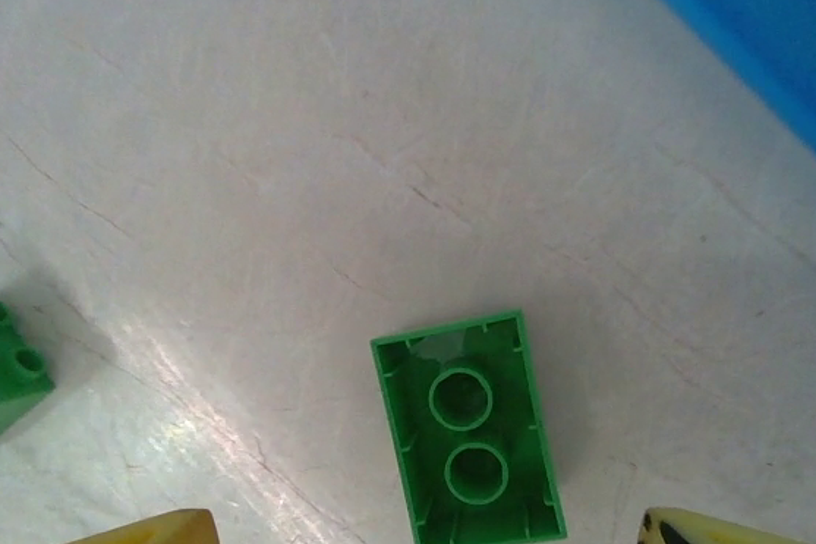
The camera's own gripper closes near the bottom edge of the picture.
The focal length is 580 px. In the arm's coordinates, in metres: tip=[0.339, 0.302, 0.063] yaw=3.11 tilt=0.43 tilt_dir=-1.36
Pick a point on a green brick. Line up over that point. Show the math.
Green brick: pixel (469, 431)
Spot straight below the gripper: (442, 477)
Error right in the picture ≈ 0.006 m
Error up in the picture ≈ 0.010 m
Picture right, in the arm's axes = (cos(yaw), sin(yaw)) = (cos(3.11), sin(3.11)) = (-1.000, 0.032)
Picture up, in the arm's axes = (-sin(yaw), cos(yaw)) = (-0.032, -1.000)
Move = error right · picture right + error up · picture up = 0.006 · (-1.000, 0.032) + 0.010 · (-0.032, -1.000) = (-0.006, -0.010) m
New position = tip + move = (0.339, 0.302) + (-0.006, -0.010) = (0.333, 0.292) m
Distance to move = √((-0.006)² + (-0.010)²) = 0.012 m
Lined up before moving (within 0.02 m)? 0.012 < 0.02, so yes
